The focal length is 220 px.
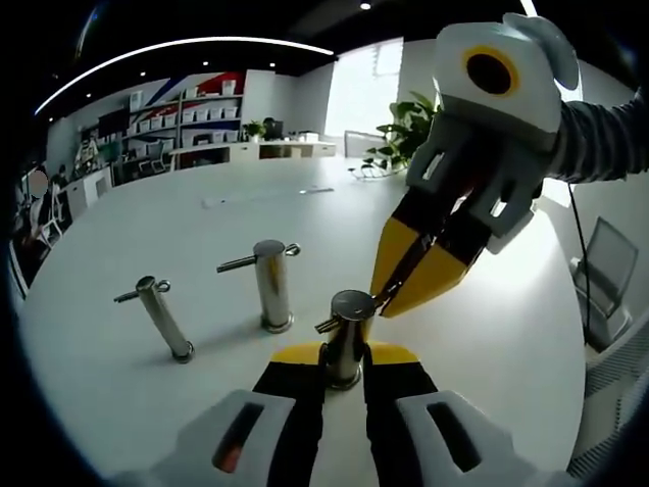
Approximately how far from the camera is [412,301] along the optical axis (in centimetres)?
9.6

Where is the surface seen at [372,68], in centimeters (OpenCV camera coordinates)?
(75.2, -297.0, 272.2)

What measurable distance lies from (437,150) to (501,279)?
0.771 feet

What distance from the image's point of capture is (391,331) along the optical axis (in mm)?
155

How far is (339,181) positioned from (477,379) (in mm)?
578

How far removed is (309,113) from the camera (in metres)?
4.43

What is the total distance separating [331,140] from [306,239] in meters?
4.29

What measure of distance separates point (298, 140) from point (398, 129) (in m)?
3.32

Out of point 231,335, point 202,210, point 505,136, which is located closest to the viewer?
point 505,136

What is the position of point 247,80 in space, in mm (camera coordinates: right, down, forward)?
(-1930, -3909, 3872)

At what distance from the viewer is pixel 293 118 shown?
4.99 meters

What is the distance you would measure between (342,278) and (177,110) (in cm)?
528.0

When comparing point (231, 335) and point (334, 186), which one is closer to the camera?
point (231, 335)

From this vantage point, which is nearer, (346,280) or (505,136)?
(505,136)

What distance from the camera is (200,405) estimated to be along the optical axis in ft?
0.28

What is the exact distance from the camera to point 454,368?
119 mm

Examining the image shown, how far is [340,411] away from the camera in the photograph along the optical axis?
9.7 cm

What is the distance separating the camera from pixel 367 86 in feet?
9.60

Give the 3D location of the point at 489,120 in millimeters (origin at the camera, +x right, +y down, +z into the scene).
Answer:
(90, -70, 80)

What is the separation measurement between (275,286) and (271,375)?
0.203 ft

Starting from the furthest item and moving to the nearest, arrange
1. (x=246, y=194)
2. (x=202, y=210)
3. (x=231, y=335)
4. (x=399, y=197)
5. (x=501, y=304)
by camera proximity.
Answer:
(x=399, y=197)
(x=246, y=194)
(x=202, y=210)
(x=501, y=304)
(x=231, y=335)

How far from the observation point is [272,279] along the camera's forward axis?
0.414 ft

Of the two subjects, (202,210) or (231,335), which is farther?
(202,210)
